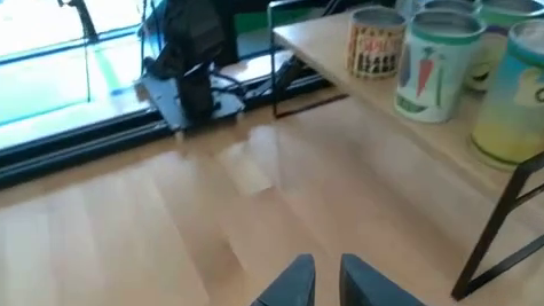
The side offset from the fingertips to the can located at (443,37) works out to 117 millimeters right.
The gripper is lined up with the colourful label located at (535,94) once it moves 167 millimeters right and 40 millimeters up.
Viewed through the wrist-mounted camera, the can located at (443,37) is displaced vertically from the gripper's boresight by 83 millimeters up.
